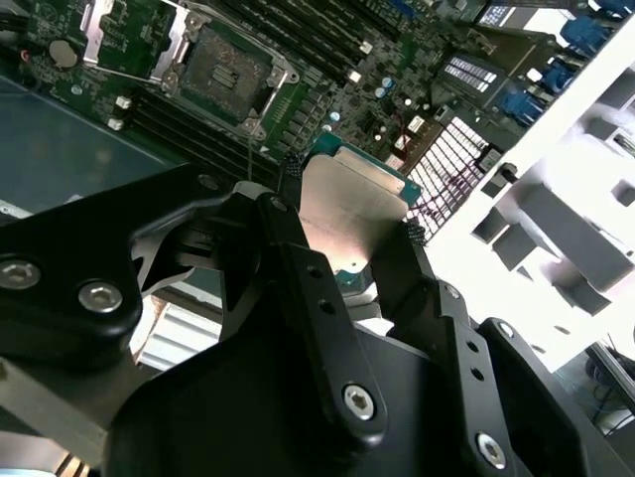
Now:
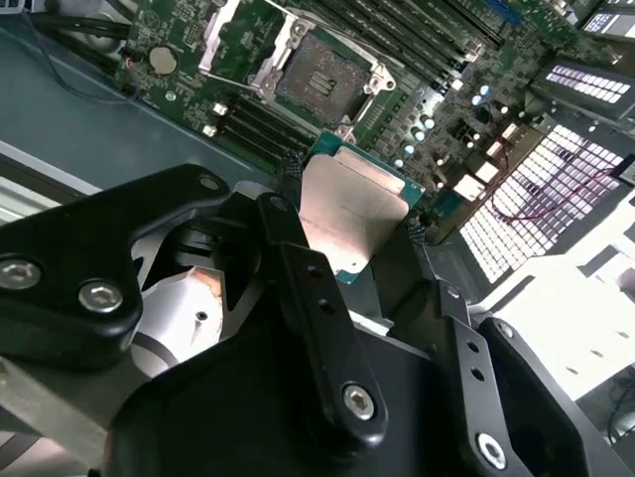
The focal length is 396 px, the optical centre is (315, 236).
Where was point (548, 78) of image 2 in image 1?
[446, 69]
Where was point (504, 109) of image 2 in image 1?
[408, 101]
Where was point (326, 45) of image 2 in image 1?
[225, 38]
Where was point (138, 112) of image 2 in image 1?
[45, 106]
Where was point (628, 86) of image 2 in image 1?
[495, 76]
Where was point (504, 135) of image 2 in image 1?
[410, 128]
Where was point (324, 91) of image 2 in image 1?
[228, 85]
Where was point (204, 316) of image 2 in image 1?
hidden
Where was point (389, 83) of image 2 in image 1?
[293, 76]
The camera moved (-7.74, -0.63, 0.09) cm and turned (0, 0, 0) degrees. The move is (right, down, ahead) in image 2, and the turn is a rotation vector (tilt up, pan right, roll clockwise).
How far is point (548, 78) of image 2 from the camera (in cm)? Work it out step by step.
Match in image 1: (446, 69)
Lens distortion: small
Corrected for the turn = (446, 69) rotated by (0, 0, 0) degrees = (446, 69)
Disparity in x = 446 - 548 = -102 px
Pixels from centre = 446 - 315 = 131 px
Depth = (focal length * move right - pixels from centre * move ahead) / disparity = (396 * (-7.74) - 131 * 0.09) / (-102) = (-3065.04 - 11.79) / (-102) = -3076.83 / (-102) = 30.2 cm
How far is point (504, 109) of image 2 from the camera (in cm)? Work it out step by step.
Match in image 1: (408, 101)
Lens distortion: small
Corrected for the turn = (408, 101) rotated by (0, 0, 0) degrees = (408, 101)
Disparity in x = 408 - 504 = -96 px
Pixels from centre = 408 - 315 = 93 px
Depth = (focal length * move right - pixels from centre * move ahead) / disparity = (396 * (-7.74) - 93 * 0.09) / (-96) = (-3065.04 - 8.37) / (-96) = -3073.41 / (-96) = 32.0 cm
